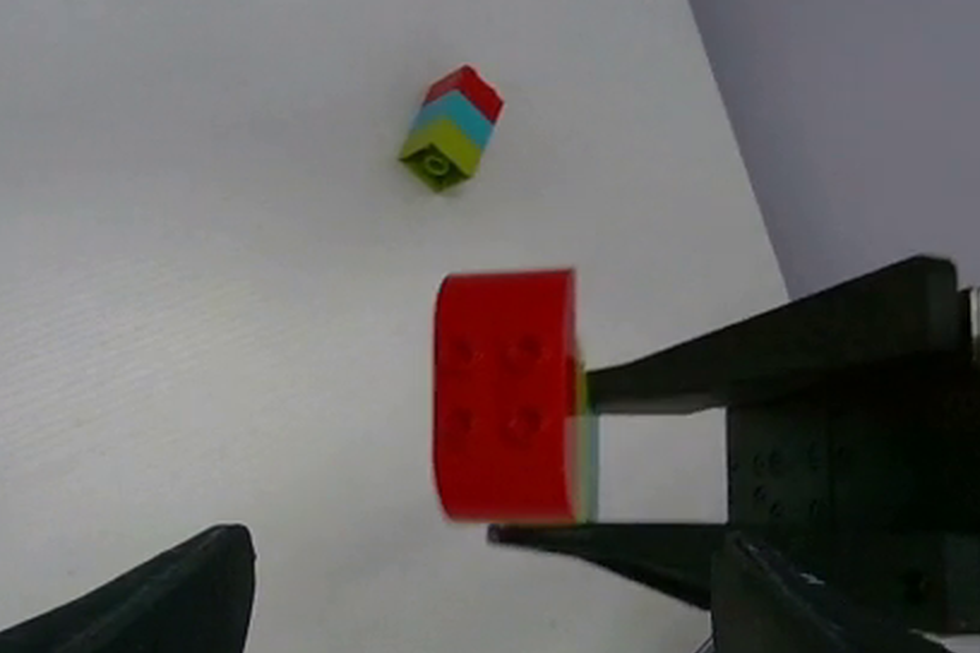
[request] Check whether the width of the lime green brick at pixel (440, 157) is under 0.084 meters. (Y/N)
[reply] Y
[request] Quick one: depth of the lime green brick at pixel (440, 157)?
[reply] 19.6 inches
